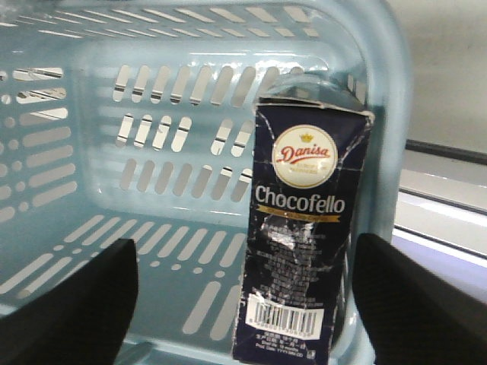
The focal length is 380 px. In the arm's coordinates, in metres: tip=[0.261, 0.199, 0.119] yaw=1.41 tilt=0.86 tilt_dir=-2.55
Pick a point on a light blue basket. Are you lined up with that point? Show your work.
Light blue basket: at (127, 96)
Where the gripper would land if lowered straight down: (282, 262)
Error right in the image ≈ -0.185 m
Error up in the image ≈ 0.131 m
Image right, in the arm's axes = (cos(yaw), sin(yaw)) = (cos(1.41), sin(1.41)) = (0.160, 0.987)
Image up, in the arm's axes = (-sin(yaw), cos(yaw)) = (-0.987, 0.160)
Move = error right * image right + error up * image up = -0.185 * (0.160, 0.987) + 0.131 * (-0.987, 0.160) = (-0.159, -0.162) m
Goal = tip + move = (0.261, 0.199) + (-0.159, -0.162) = (0.102, 0.037) m
Length of the move = sqrt((-0.159)^2 + (-0.162)^2) = 0.227 m
Lined up (within 0.02 m)? 0.227 >= 0.02, so no
